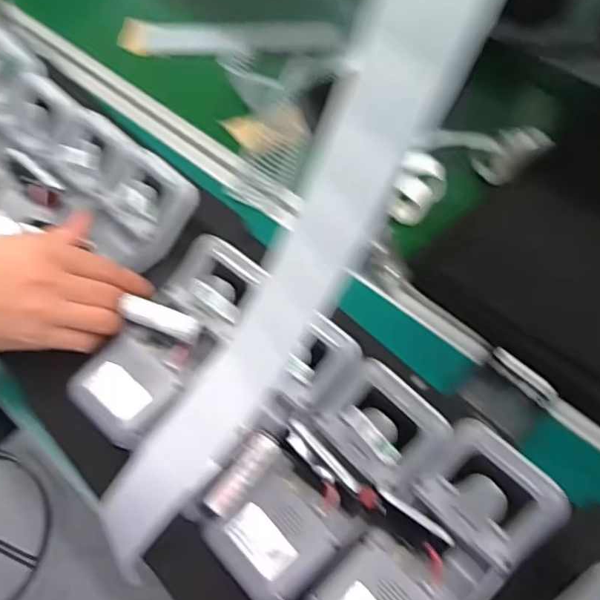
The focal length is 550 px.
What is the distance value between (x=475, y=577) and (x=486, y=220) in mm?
570

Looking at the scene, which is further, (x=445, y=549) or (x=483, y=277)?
(x=483, y=277)

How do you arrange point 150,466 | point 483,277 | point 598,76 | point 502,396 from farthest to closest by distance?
point 483,277, point 598,76, point 502,396, point 150,466

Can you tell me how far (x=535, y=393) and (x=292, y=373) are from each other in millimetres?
202

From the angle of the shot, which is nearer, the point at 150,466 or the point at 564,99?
the point at 150,466

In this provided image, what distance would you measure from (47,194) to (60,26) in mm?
693

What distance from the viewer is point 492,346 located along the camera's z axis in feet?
1.559

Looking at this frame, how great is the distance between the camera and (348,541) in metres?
0.351

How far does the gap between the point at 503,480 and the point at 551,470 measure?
0.272ft

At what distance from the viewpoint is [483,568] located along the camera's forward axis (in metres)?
0.352

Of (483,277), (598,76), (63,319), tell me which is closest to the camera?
(63,319)

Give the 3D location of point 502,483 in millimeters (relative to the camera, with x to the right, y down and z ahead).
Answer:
(128, 118, 358)

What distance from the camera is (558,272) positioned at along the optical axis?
73.3 centimetres

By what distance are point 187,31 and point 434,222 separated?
1.342 ft

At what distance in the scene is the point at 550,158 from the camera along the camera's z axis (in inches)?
29.36

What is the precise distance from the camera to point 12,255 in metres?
0.361

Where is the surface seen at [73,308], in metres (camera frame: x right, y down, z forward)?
(-0.164, 0.006, 0.378)

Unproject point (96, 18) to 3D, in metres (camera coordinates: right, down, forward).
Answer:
(-0.387, -0.529, 1.028)

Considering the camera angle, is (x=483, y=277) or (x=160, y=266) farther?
(x=483, y=277)

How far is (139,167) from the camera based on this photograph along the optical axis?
1.611 ft

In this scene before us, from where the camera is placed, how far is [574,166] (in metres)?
0.719

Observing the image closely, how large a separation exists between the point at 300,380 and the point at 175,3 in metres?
0.924

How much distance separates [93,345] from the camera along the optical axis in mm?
401
